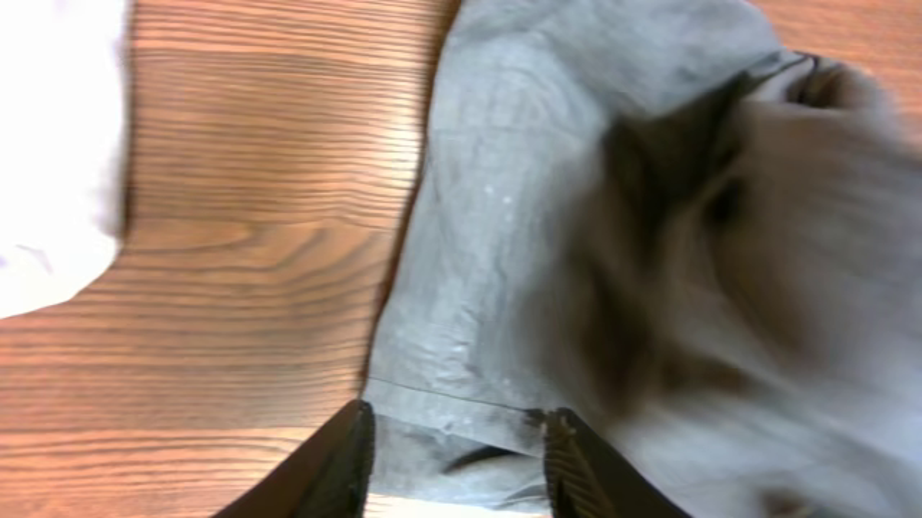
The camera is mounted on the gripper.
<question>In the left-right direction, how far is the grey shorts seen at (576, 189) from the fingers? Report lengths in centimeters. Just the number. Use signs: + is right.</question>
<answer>+6.9</answer>
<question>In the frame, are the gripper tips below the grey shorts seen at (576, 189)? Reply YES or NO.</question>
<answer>YES</answer>
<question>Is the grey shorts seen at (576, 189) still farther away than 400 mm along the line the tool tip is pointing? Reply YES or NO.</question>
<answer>NO</answer>
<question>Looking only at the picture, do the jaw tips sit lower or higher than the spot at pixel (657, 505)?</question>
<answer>higher</answer>
